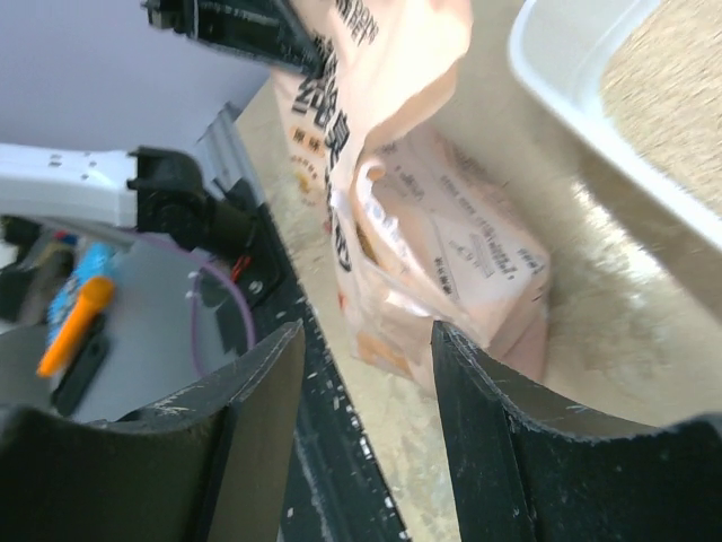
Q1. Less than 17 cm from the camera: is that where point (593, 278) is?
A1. no

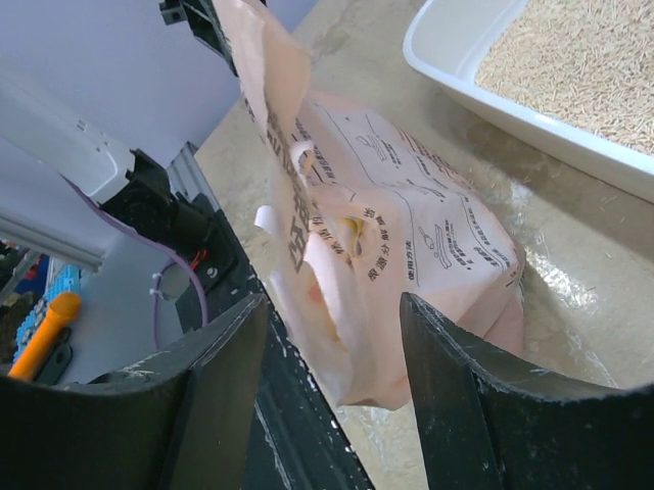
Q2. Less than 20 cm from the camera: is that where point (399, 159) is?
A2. no

